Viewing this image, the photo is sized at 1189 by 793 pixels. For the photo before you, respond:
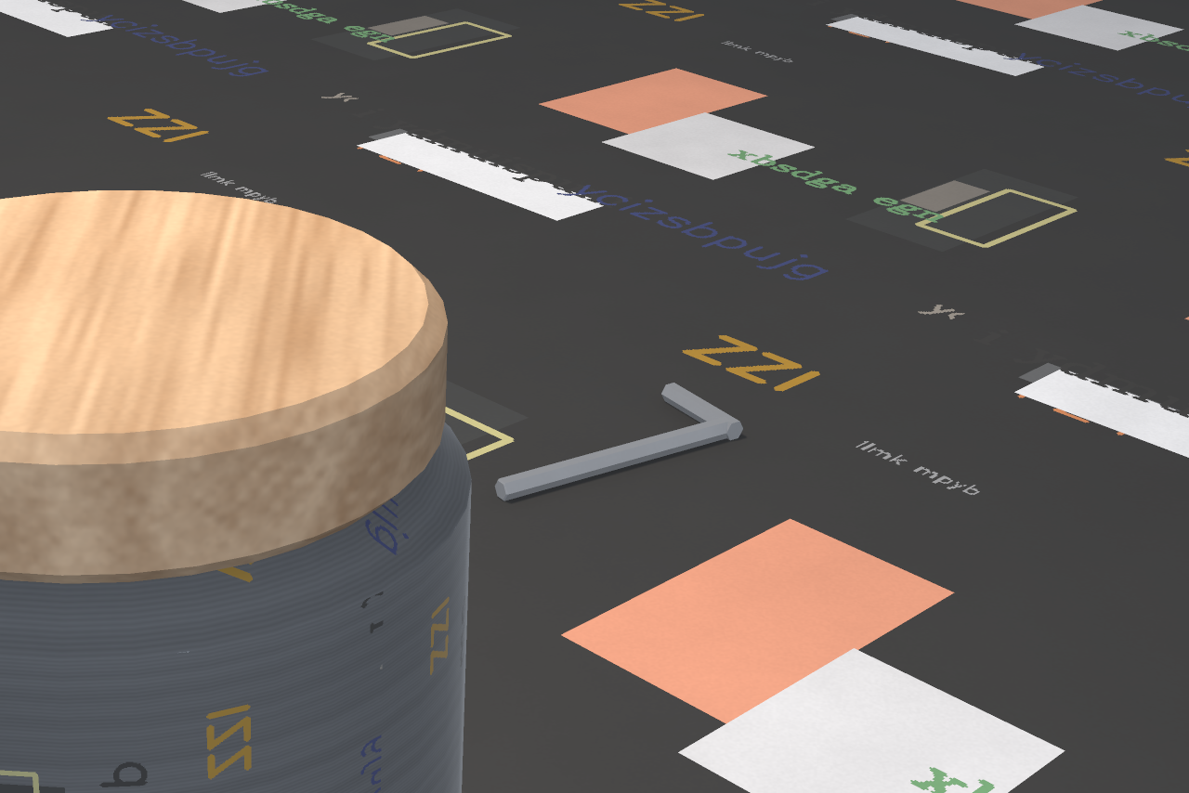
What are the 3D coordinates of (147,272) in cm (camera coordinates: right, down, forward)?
(-4.6, -1.3, 22.1)

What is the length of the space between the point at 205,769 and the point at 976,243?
1.306 ft

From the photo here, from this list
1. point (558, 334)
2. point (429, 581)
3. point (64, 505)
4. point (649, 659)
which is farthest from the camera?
point (558, 334)

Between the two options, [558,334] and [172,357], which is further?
[558,334]

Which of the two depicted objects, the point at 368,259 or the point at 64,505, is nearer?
the point at 64,505

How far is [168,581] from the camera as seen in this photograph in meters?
0.19

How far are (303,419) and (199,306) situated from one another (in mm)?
26

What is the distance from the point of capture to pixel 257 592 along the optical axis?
0.646 feet

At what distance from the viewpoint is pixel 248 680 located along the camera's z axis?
0.20 metres

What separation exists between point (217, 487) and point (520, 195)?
395mm

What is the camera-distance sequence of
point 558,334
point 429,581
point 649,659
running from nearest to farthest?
point 429,581 → point 649,659 → point 558,334

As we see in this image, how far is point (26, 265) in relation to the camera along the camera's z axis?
0.22 m

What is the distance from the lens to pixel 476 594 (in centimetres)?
38.4

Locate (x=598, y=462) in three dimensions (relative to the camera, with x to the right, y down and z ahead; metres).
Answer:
(0.001, 0.013, 0.428)

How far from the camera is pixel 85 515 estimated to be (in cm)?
18.8

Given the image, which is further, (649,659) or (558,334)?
(558,334)

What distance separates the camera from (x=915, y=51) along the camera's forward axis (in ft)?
2.41

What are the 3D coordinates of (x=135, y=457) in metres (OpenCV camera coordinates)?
(-0.040, 0.005, 0.187)

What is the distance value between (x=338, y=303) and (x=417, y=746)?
4.6 centimetres

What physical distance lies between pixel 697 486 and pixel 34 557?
0.25 metres

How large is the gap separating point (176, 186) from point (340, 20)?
17.8 centimetres

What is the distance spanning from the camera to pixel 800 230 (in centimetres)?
56.7

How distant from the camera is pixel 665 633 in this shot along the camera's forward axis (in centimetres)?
37.5
